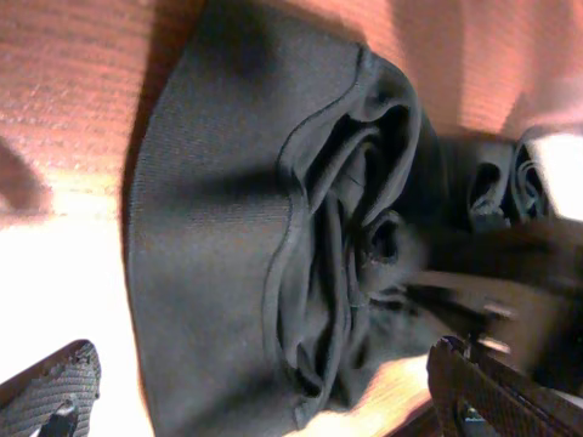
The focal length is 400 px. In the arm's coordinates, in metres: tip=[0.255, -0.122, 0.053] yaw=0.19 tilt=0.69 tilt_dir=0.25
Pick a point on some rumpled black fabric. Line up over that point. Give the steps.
Rumpled black fabric: at (226, 243)
Where the gripper would land: (148, 257)
Gap right in the picture ≈ 0.029 m
Gap up in the picture ≈ -0.002 m
Picture right, in the arm's axes = (cos(yaw), sin(yaw)) = (cos(0.19), sin(0.19)) = (0.982, 0.189)
Picture up, in the arm's axes = (-sin(yaw), cos(yaw)) = (-0.189, 0.982)
Move = gap right × picture right + gap up × picture up = 0.029 × (0.982, 0.189) + (-0.002) × (-0.189, 0.982) = (0.029, 0.004) m
New position = tip + move = (0.255, -0.122) + (0.029, 0.004) = (0.284, -0.118) m
Distance to move = √(0.029² + 0.004²) = 0.029 m
Lined up to begin with (within 0.02 m)? 0.029 ≥ 0.02, so no
